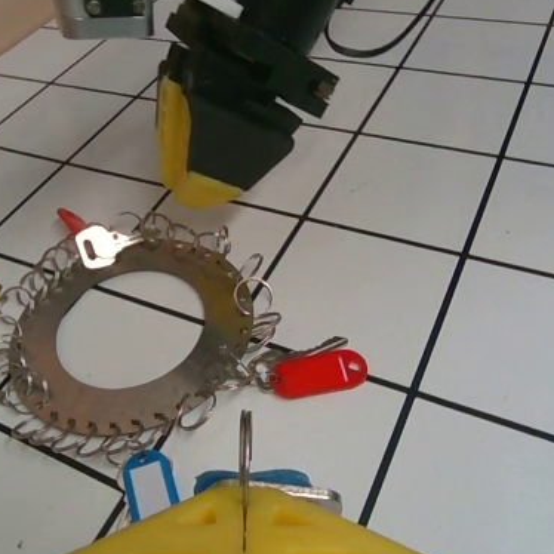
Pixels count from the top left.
With only rightward moves allowed in the camera's view, which of the blue-framed tag @ (145, 474) or the red key @ (336, 371) should be moved to close the gap between them?
the blue-framed tag
Trimming the picture strip by strip from its top, does the red key @ (336, 371) survive longer than the blue-framed tag @ (145, 474)?
no
Someone behind the camera has a finger on the blue-framed tag @ (145, 474). Should I tell them to slide it left or right to reach the red key @ (336, 371)?
right
